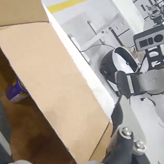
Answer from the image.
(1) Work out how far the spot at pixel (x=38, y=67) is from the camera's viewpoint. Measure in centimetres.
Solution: 17.8 centimetres
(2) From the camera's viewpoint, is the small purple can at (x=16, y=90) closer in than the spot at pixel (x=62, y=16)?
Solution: yes
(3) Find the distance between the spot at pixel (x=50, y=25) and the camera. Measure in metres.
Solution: 0.233 metres
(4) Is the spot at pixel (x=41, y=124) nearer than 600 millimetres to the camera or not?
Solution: yes
